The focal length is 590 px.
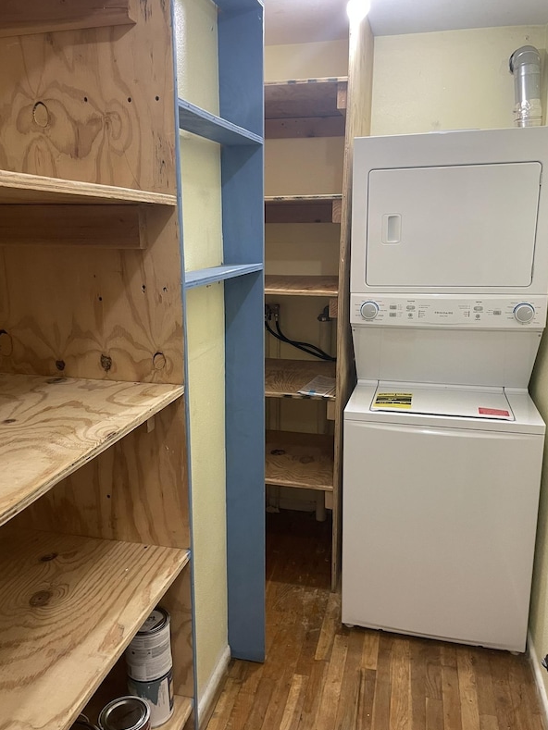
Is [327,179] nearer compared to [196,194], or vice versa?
[196,194]

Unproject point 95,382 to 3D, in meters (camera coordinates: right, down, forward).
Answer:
(-0.37, 0.04, 1.21)

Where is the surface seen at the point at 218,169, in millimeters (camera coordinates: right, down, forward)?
(-165, -584, 1749)

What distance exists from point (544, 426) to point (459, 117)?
1.44 meters

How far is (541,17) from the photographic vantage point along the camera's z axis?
7.56 ft

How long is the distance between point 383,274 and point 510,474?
2.70 feet

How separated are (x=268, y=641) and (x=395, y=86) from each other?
2.38 metres

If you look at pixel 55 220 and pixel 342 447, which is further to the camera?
pixel 342 447

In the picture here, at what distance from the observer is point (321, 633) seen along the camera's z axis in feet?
7.45

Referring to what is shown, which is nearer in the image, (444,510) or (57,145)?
(57,145)

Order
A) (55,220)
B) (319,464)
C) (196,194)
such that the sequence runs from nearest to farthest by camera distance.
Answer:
1. (55,220)
2. (196,194)
3. (319,464)

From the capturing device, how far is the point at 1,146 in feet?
3.81

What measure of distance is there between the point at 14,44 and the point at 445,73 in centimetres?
200

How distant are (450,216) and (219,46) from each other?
0.96 meters

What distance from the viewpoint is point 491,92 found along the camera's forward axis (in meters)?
2.52

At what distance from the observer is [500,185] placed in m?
2.01

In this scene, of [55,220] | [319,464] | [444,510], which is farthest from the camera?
[319,464]

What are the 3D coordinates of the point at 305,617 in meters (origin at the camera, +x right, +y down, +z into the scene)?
(0.13, 1.01, 2.35)

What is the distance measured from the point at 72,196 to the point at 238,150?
3.23 feet

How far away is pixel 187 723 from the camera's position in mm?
1397

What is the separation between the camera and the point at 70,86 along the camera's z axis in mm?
1134

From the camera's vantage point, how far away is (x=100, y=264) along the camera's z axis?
118cm

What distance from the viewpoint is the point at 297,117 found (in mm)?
2698
